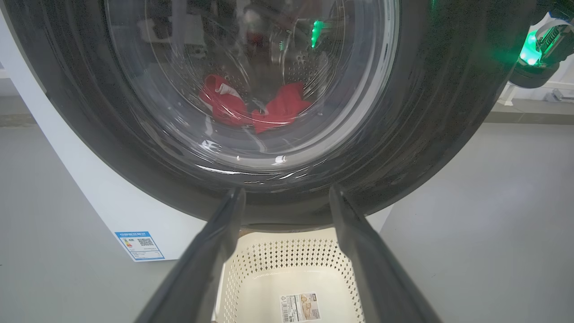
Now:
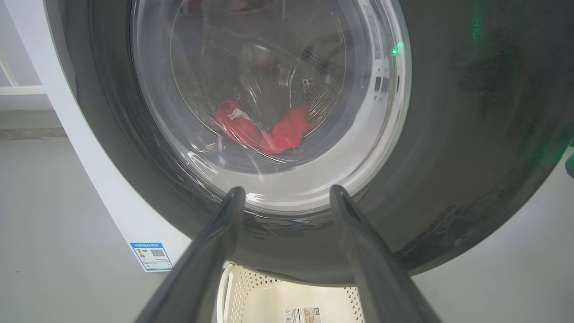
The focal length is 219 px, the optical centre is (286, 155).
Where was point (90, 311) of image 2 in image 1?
[78, 303]
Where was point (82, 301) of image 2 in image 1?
[69, 294]
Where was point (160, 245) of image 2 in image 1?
[147, 233]
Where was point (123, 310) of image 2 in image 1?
[112, 301]
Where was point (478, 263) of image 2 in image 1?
[475, 244]
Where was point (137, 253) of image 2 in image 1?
[123, 242]
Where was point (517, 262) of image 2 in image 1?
[513, 243]
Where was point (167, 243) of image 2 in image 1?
[154, 232]
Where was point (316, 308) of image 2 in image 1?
[313, 294]
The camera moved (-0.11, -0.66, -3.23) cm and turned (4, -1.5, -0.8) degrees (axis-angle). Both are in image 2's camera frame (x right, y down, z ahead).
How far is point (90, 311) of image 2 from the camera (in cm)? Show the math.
In image 1: (78, 303)
Lens distortion: too large to triangulate
Estimated depth ≈ 45.5 cm
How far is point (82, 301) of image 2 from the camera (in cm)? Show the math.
In image 1: (69, 294)
Lens distortion: too large to triangulate
Estimated depth ≈ 46.8 cm
